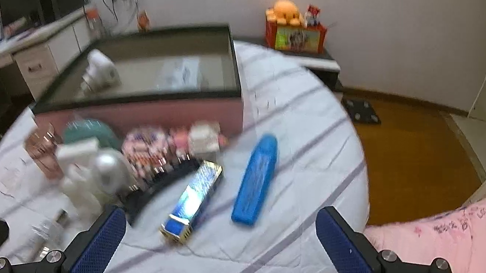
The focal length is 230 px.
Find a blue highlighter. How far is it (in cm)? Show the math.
Pixel: (257, 178)
Edge pixels: (244, 175), (269, 184)
Size in the image = sqrt((269 - 244)**2 + (184 - 175)**2) = 27 px
Real size ~ 2.4 cm
Depth = focal length * real size / size in the image = 230 * 2.4 / 27 = 20.4 cm
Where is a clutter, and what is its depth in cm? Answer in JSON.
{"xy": [177, 228], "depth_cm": 17.1}
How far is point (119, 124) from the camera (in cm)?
24.9
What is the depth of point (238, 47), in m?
0.44
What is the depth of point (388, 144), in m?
1.20
